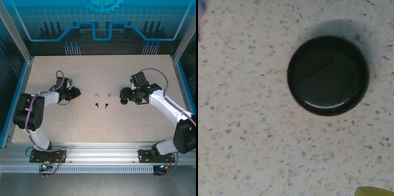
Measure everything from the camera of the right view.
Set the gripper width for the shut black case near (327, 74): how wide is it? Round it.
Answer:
about 2 inches
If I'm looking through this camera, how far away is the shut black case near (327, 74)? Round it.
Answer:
about 7 inches
